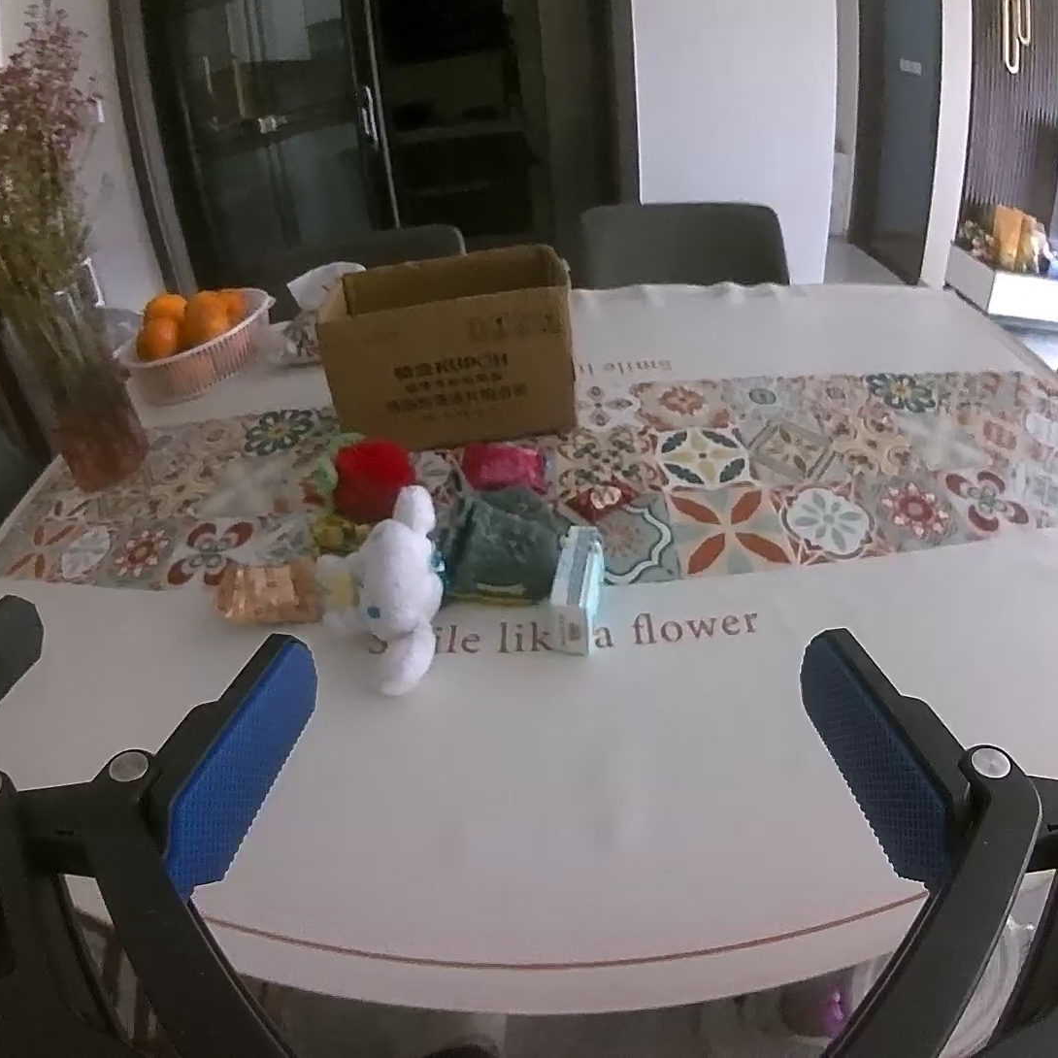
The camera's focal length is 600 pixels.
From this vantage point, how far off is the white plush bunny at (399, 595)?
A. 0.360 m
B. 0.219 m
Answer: A. 0.360 m
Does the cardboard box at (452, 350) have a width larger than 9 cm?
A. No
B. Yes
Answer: B. Yes
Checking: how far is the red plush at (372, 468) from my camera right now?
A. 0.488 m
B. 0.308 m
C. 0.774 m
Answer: A. 0.488 m
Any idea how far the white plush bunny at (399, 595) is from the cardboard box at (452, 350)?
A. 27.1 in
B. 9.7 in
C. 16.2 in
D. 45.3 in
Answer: B. 9.7 in
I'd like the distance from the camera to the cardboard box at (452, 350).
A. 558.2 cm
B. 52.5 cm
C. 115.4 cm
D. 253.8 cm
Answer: B. 52.5 cm
